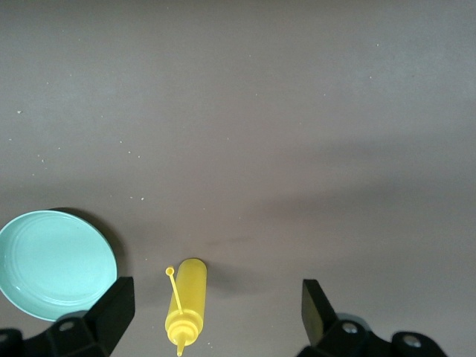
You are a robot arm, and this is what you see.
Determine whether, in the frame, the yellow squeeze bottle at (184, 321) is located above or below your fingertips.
below
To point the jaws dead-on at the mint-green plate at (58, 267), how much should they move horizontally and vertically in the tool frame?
left: 294 mm, down: 126 mm
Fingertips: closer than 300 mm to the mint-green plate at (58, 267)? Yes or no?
no
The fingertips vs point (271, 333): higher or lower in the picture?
higher
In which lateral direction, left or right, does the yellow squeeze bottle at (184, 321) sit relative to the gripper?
left
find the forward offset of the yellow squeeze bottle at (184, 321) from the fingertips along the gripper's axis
171 mm
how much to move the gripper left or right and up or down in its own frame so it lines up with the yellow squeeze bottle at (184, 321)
left: 55 mm, down: 134 mm
